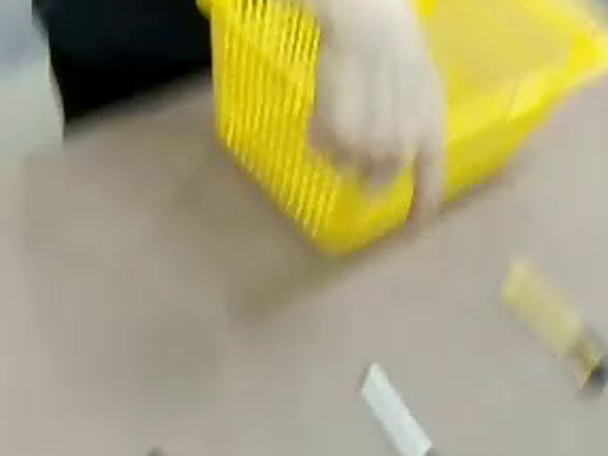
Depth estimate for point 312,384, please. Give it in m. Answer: around 0.61 m
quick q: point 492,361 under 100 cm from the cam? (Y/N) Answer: Y
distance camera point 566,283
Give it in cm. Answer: around 74 cm
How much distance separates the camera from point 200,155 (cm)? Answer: around 74 cm
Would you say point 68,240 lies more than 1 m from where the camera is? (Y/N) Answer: N
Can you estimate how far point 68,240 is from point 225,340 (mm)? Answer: around 165 mm
